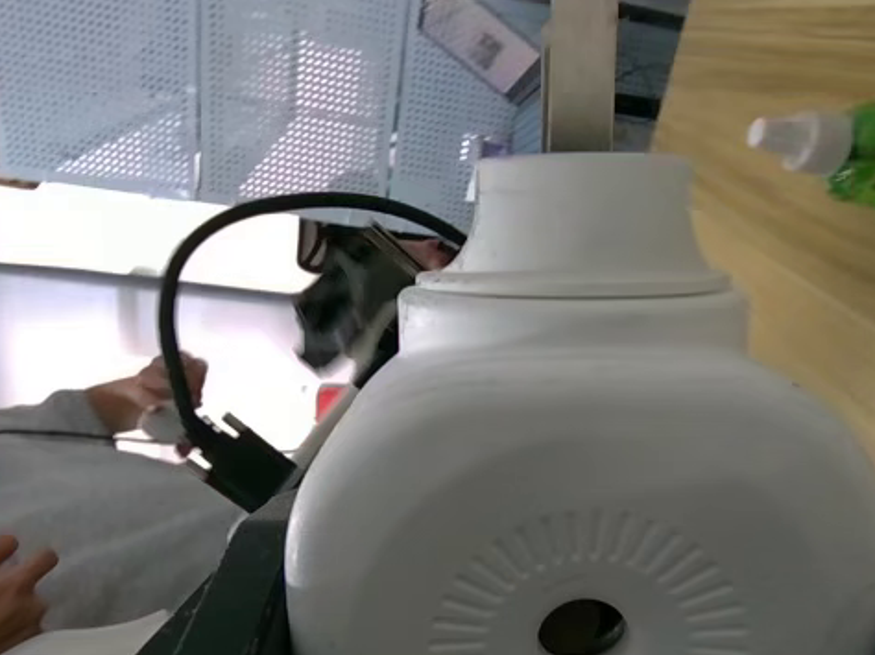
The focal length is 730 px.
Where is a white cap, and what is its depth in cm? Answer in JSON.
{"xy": [815, 141], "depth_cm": 32.2}
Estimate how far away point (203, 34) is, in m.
1.325
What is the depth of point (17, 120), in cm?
135.5
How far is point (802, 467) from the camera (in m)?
0.063
